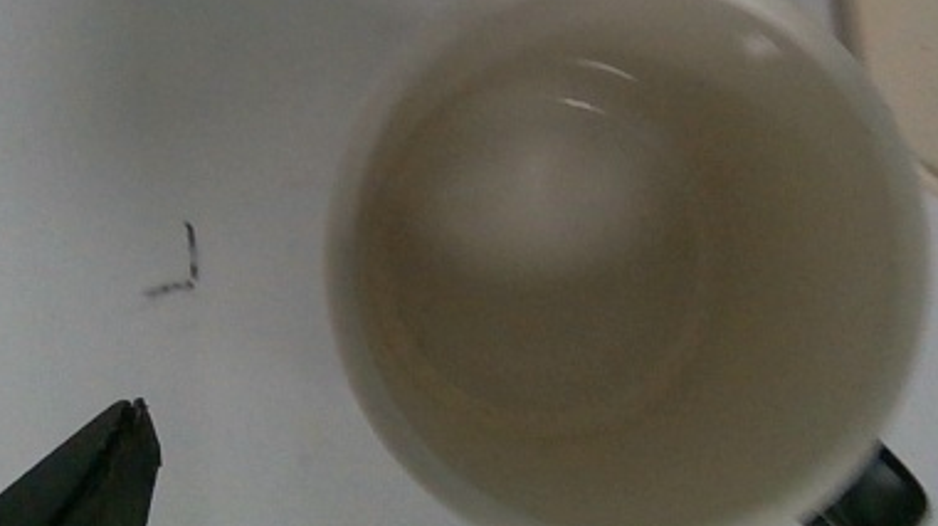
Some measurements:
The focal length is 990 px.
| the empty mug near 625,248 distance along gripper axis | 12 cm |
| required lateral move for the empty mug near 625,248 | Right |
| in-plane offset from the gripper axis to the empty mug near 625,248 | Right by 3 cm, then down by 6 cm |
